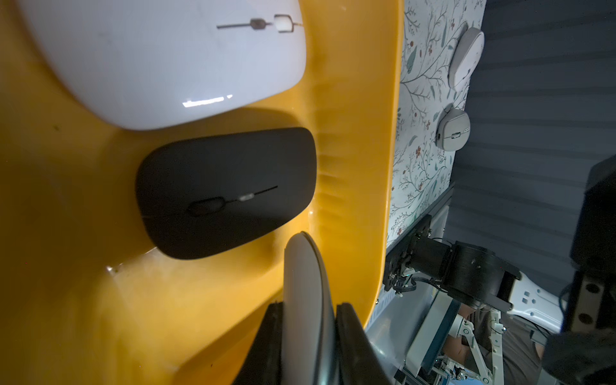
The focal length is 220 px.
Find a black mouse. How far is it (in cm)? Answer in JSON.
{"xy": [221, 189], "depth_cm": 10.0}
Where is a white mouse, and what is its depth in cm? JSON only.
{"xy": [469, 48], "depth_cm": 34.1}
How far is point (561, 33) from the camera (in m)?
0.410
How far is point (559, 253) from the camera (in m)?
0.499
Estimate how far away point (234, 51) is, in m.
0.089
